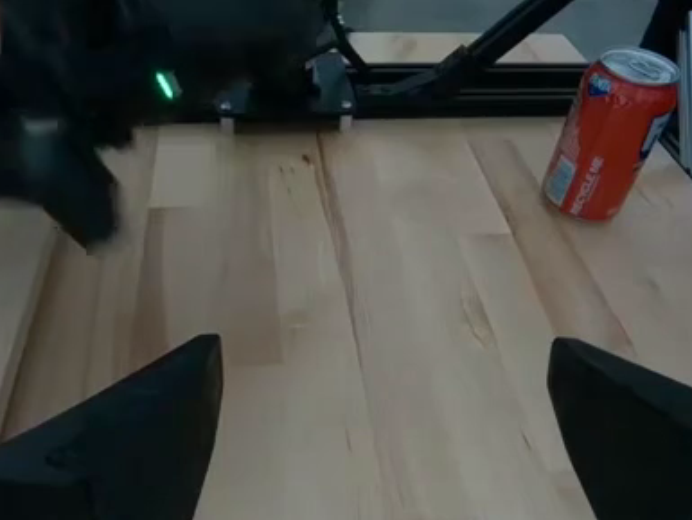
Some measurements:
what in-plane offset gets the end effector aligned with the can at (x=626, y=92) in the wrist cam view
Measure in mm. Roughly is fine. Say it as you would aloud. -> right one hundred seventy-six millimetres / up thirty-four millimetres
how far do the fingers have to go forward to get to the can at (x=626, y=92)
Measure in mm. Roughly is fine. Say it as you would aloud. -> three hundred thirteen millimetres
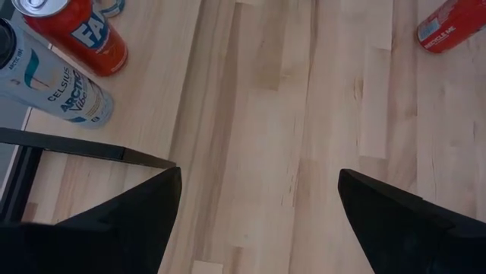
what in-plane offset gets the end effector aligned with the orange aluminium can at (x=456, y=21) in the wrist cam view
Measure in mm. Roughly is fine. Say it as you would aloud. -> right two hundred ninety-four millimetres / up ninety-five millimetres
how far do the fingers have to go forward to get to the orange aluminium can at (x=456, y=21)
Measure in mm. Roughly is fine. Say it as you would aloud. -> two hundred ninety-two millimetres
